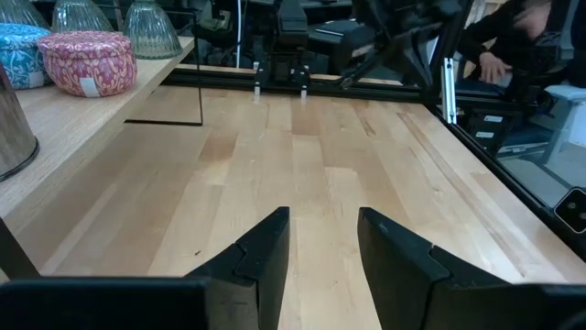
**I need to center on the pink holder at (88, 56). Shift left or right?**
left

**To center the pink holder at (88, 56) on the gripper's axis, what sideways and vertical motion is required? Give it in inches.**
6.5 in left, 2.3 in up

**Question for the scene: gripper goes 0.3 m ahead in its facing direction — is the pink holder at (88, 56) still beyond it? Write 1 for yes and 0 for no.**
0

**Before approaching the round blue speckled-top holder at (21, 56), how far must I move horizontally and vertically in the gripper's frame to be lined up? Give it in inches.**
8.6 in left, 2.3 in up

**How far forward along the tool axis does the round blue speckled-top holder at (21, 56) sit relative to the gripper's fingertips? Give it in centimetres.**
14.1 cm

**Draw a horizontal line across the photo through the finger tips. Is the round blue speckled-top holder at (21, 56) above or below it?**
above

